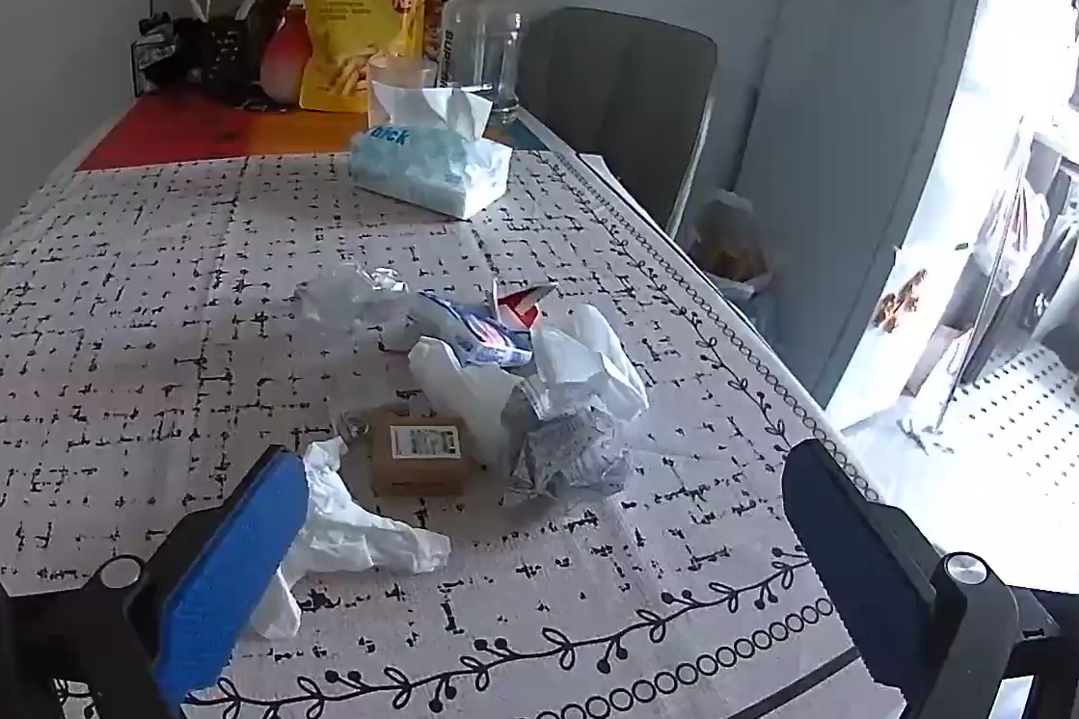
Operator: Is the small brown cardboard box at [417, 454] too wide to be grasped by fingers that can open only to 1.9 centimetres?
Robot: yes
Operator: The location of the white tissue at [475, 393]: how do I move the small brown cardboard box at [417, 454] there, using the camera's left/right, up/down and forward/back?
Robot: 2.7 centimetres right, then 2.7 centimetres up, then 2.1 centimetres forward
